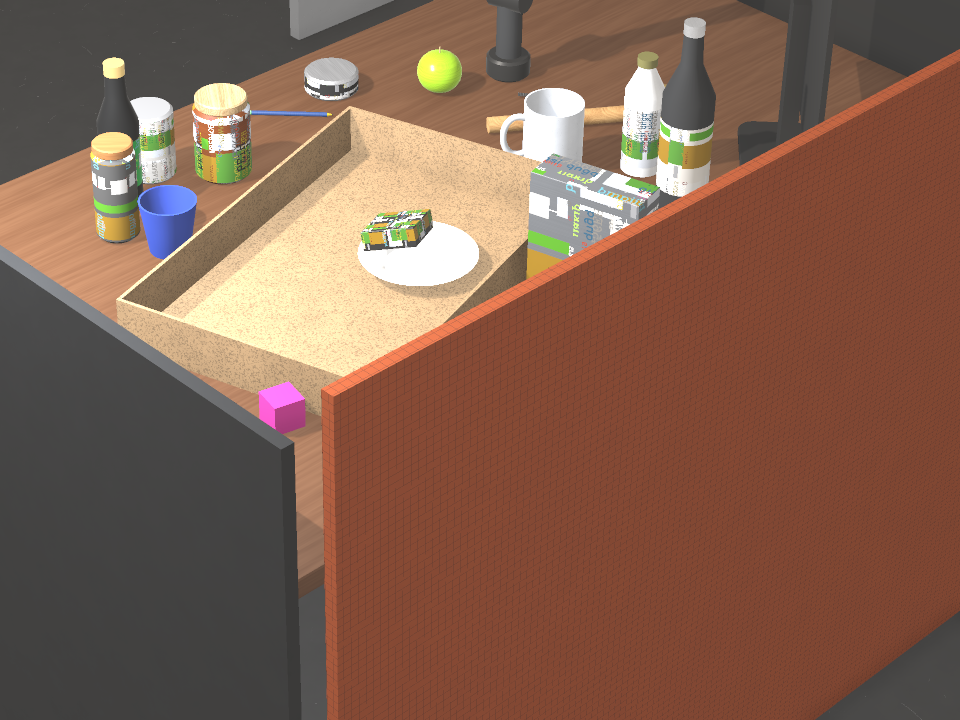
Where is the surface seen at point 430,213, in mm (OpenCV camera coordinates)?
(-69, -206, 3492)

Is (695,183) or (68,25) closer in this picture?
(695,183)

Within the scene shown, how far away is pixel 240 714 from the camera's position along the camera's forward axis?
3113 mm

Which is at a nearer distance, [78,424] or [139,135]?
[78,424]

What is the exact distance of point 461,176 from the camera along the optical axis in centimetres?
367.0

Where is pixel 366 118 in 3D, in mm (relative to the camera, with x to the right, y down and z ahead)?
(-169, -359, 3701)

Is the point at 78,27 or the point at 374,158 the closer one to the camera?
the point at 374,158

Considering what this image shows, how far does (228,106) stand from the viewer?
141.41 inches

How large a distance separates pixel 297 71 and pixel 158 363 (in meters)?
1.133

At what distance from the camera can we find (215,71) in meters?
5.549

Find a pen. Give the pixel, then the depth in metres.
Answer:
[290, 113], 3.829 metres

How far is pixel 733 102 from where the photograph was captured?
389.9cm

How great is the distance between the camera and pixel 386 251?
3.508 metres

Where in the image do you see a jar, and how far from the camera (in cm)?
[115, 187], 346.6 cm

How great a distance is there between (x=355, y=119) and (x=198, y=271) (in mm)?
414

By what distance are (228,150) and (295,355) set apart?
17.88 inches

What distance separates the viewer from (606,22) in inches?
161.80

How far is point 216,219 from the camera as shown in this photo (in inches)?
135.58

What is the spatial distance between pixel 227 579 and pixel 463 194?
34.34 inches
